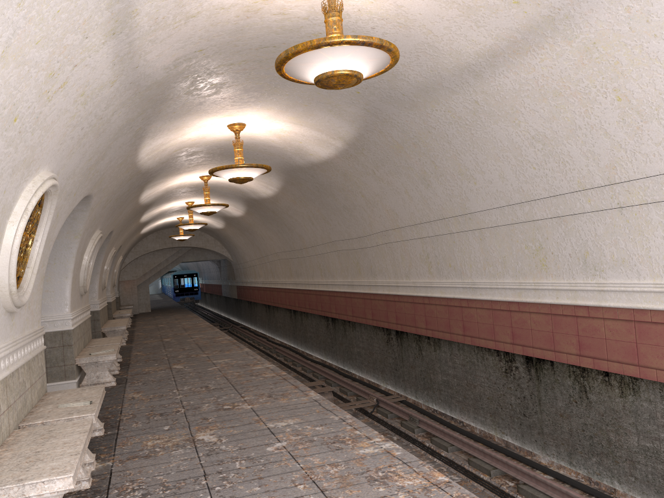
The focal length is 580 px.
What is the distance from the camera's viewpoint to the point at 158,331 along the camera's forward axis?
58.8 feet

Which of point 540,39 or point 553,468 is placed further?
point 553,468

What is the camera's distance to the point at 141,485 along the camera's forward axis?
4.63 metres

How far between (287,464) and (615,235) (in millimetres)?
3799

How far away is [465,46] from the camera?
554 centimetres

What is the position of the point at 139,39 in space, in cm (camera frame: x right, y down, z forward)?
(-150, -164, 449)

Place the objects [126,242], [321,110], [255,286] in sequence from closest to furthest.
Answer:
[321,110]
[126,242]
[255,286]

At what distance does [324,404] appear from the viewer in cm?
680

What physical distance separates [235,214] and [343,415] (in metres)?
14.0

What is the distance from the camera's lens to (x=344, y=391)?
38.3 ft

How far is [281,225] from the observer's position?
16673mm

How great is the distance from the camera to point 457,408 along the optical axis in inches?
360

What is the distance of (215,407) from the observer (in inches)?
280

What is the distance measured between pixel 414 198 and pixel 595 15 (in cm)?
477

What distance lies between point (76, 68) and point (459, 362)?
6.95 m

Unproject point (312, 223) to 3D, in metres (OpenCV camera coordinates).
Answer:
(-0.49, -0.63, 14.17)

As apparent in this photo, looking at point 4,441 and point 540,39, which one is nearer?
point 4,441

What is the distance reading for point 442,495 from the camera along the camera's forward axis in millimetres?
3954

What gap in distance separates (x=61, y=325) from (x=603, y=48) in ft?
26.9

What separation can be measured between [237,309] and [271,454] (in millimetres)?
25514

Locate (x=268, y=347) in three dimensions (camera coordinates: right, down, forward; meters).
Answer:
(-2.11, 3.29, 19.15)

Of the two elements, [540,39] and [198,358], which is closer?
[540,39]

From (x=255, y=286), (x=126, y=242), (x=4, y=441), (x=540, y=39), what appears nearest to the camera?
(x=4, y=441)
